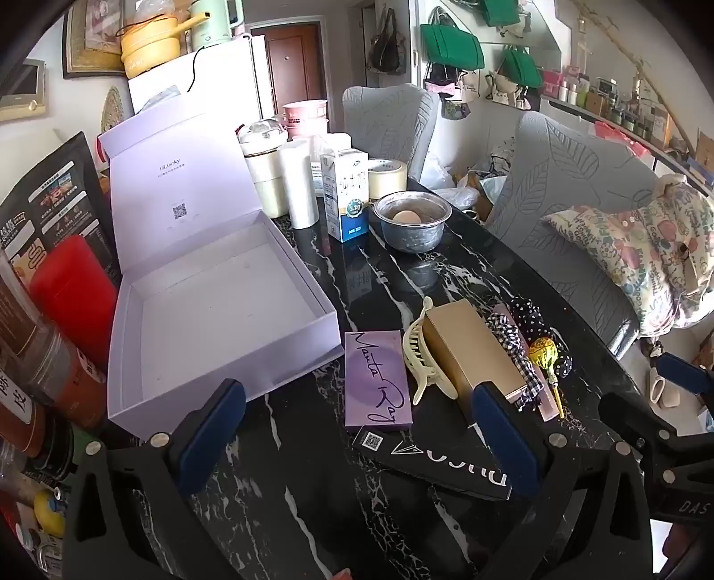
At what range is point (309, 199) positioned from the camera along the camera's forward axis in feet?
1.26

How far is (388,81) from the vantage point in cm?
173.3

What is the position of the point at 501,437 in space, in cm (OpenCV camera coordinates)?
(5.1, 4.7, 7.7)

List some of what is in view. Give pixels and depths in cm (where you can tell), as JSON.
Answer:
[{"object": "tape roll", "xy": [388, 176], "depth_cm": 43.7}, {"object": "black marble table", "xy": [303, 446], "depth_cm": 19.1}, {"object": "gold box", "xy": [468, 352], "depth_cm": 19.9}, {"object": "red case", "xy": [71, 294]}, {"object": "purple palette", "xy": [377, 379], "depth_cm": 21.3}, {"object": "black box", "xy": [437, 459], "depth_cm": 15.6}]

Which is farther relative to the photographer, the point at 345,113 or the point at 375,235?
the point at 345,113

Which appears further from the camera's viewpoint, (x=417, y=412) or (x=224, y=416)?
(x=417, y=412)

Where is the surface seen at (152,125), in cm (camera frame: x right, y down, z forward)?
(-32.7, -28.5, 27.9)

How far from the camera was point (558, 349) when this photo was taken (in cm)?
21.0

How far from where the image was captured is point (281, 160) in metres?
0.33

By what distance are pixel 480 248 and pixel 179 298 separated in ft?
1.37

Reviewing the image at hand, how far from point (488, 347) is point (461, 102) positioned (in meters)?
2.12

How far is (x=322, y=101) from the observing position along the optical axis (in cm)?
42.2

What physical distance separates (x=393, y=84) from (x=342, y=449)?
2427mm

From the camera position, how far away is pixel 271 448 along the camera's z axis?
18.9 cm

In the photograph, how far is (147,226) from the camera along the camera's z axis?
28.6 cm

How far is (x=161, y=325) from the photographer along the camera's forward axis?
27.9 centimetres

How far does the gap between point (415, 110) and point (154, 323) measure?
640 mm

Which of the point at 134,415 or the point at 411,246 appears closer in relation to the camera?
the point at 134,415
